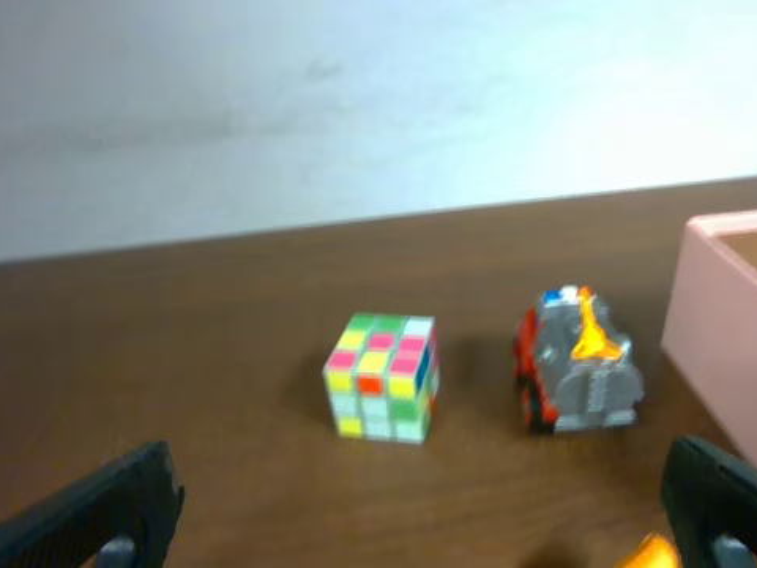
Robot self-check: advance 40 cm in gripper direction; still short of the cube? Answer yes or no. No
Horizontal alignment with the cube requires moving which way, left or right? Left
